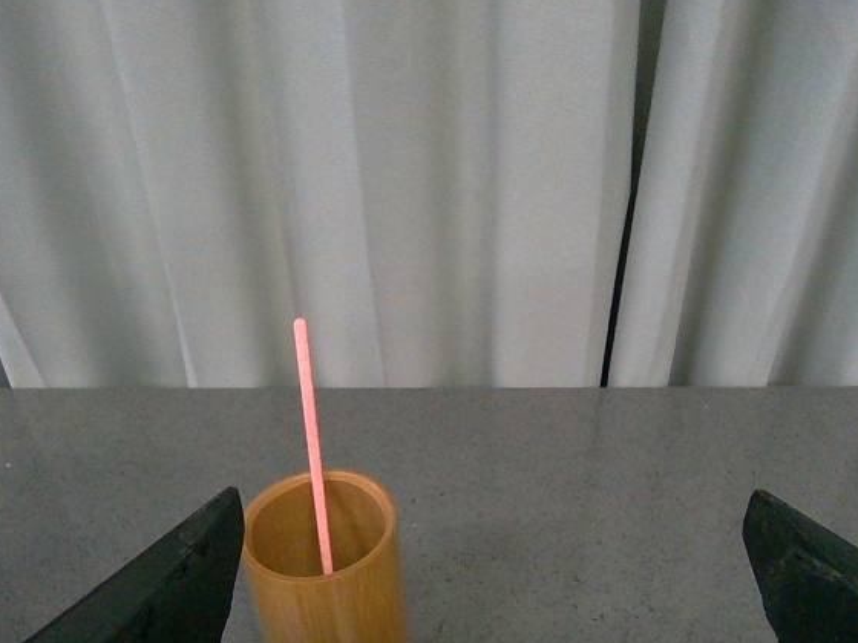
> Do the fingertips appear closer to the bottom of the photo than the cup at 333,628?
No.
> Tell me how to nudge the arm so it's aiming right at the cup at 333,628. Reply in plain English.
Lining up the fingers on the cup at 333,628 means moving them 2.1 inches to the left and 7.0 inches down.
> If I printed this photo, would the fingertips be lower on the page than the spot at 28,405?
Yes.
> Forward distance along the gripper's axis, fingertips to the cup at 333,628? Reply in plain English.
For the fingertips to be even with the cup at 333,628, the arm must advance 4.3 inches.
